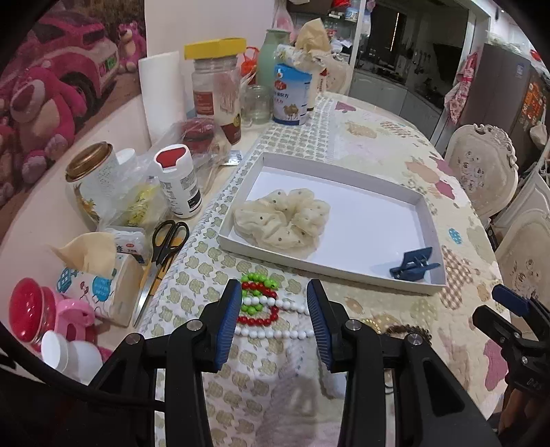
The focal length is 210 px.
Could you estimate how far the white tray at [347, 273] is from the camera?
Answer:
24.4 cm
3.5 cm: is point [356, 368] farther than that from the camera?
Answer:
Yes
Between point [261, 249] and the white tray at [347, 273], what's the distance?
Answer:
10.9 cm
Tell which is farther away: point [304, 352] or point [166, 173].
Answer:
Point [166, 173]
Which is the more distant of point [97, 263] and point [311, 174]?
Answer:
Point [311, 174]
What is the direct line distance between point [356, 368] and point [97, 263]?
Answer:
27.8 cm
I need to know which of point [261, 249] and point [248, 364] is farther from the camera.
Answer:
Point [261, 249]
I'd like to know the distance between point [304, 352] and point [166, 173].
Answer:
27.6 cm
